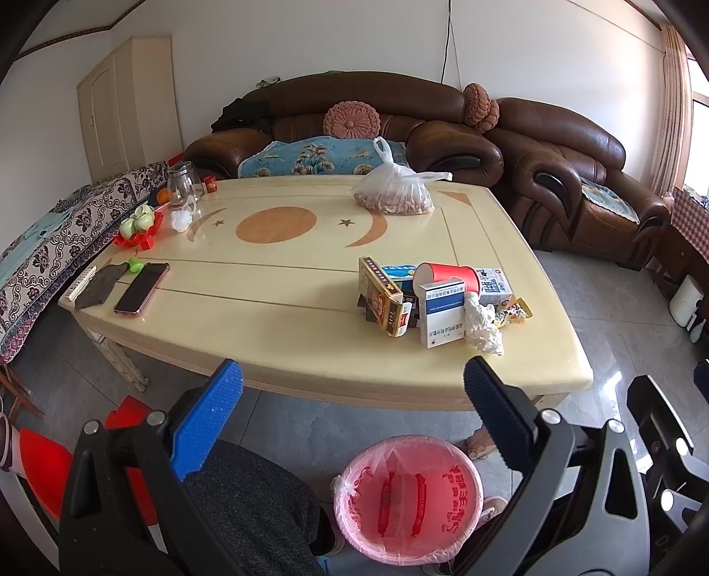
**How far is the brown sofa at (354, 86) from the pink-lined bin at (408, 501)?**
215.1 cm

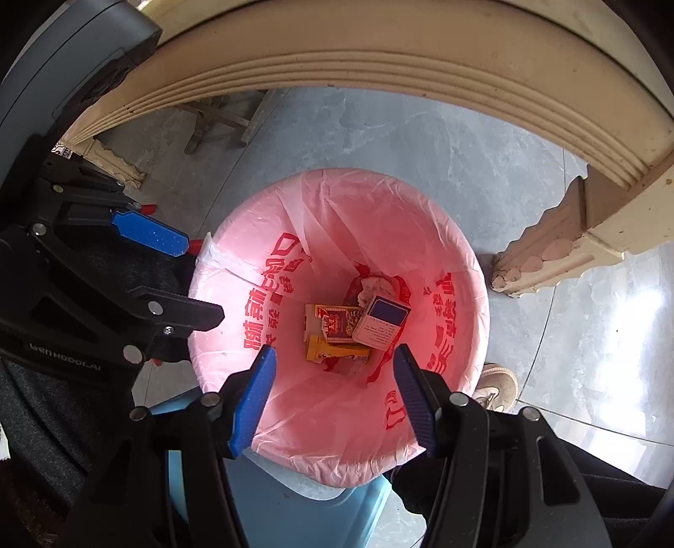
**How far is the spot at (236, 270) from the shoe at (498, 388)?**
39.3 cm

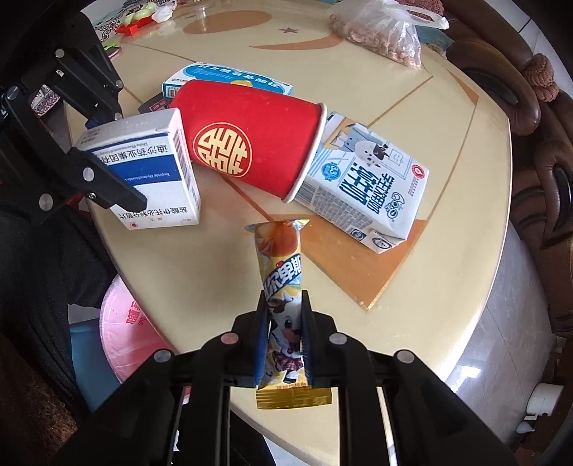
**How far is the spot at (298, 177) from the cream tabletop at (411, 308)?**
12.9 cm

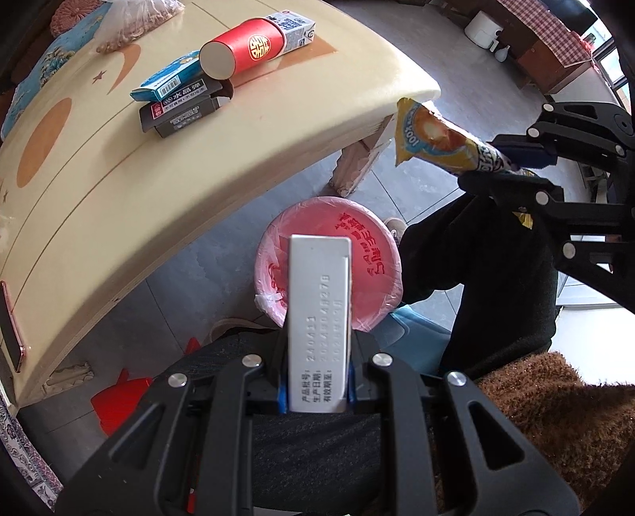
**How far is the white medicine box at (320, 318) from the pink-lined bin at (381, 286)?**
40.6 cm

